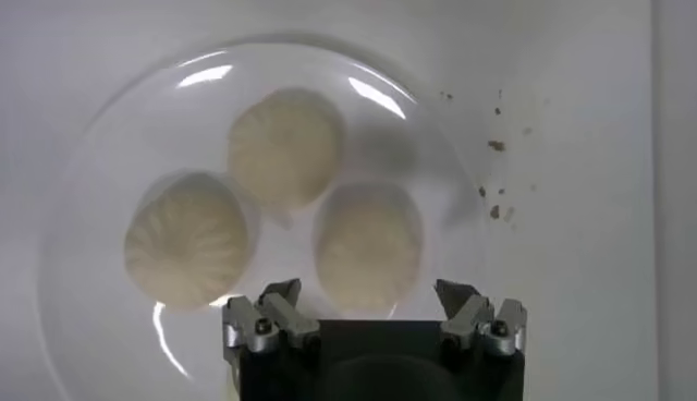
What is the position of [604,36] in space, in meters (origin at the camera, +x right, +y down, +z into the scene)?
(0.216, -0.142, 0.303)

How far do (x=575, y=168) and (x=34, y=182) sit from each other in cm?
41.8

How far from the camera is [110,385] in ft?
0.813

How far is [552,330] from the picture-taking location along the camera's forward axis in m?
0.292

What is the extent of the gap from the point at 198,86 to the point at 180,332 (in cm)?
17.8

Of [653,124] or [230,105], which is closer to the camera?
[230,105]

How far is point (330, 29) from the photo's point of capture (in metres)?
0.278

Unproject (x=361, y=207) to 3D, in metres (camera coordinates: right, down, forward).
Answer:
(0.006, 0.004, 0.274)

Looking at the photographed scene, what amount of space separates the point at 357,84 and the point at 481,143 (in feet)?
0.368

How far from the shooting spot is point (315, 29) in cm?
27.7

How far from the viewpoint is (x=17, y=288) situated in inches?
9.83

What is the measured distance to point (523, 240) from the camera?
292 millimetres

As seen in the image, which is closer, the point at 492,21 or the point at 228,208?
the point at 228,208

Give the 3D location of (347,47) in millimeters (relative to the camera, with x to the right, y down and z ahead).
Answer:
(-4, -121, 279)

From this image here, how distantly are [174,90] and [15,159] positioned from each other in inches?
4.88

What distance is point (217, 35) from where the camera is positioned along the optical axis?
26.8 centimetres

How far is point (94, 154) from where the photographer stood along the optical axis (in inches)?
9.68

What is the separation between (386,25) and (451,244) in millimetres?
179

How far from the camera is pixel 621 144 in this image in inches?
11.88

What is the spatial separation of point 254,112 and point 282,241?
0.097 m
